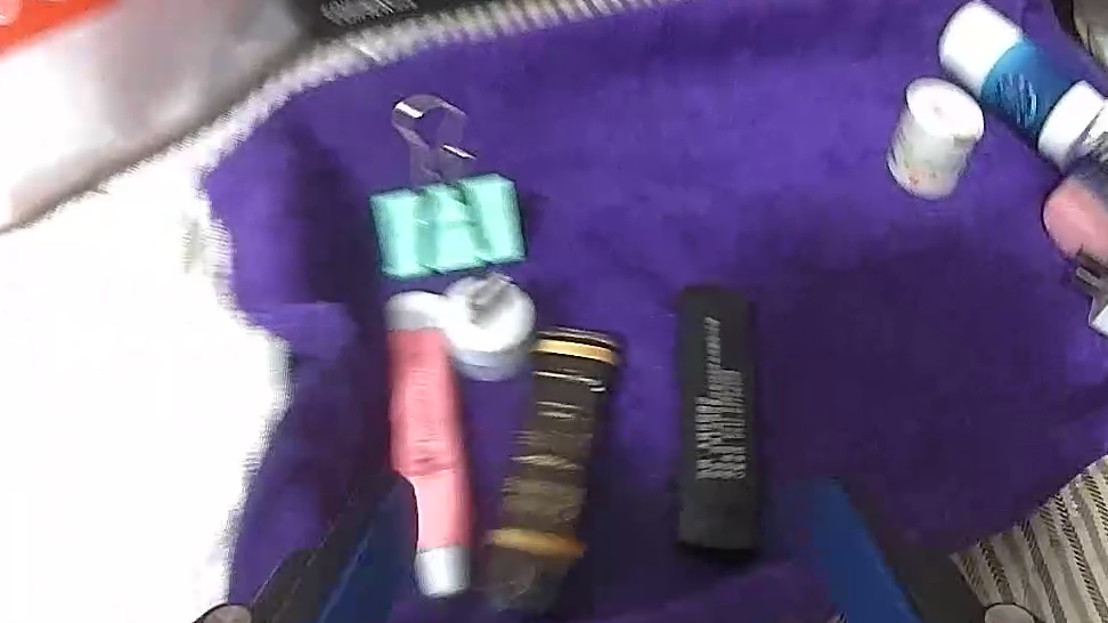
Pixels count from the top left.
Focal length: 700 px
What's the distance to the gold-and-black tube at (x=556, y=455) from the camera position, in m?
0.177 m.
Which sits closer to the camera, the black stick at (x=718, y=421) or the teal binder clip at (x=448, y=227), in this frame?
Closer: the black stick
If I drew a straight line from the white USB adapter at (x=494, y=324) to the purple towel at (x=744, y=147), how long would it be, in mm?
Around 122 mm, point to point.
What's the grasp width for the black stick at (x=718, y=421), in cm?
2.0 cm or so.
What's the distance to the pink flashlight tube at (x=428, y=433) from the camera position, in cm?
It's 17.8 cm away.
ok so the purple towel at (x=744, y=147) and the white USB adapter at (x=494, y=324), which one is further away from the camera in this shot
The purple towel is more distant.
